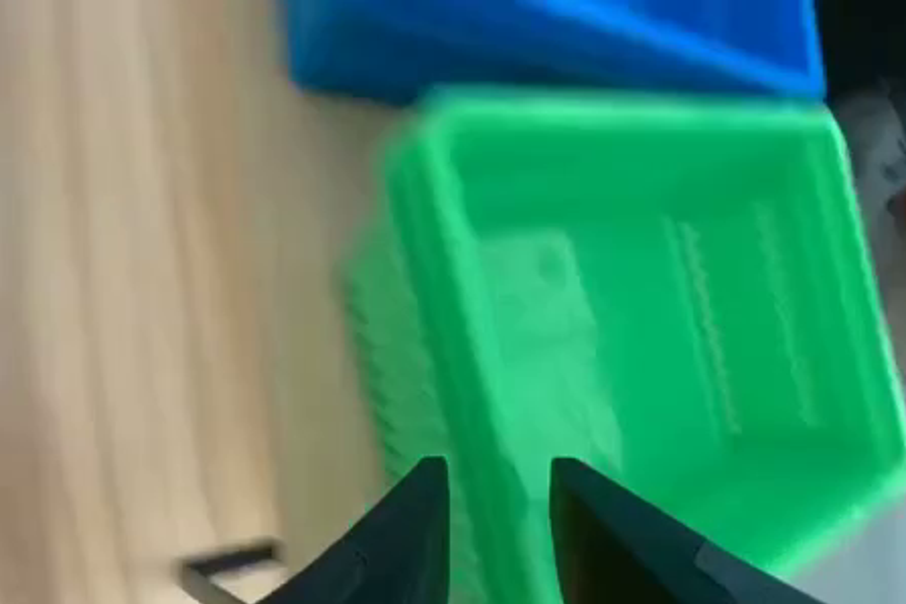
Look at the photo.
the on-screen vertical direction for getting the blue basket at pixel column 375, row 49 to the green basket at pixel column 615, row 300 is down
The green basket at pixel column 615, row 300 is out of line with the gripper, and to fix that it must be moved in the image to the left.
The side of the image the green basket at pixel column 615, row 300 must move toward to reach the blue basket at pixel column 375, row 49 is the left.
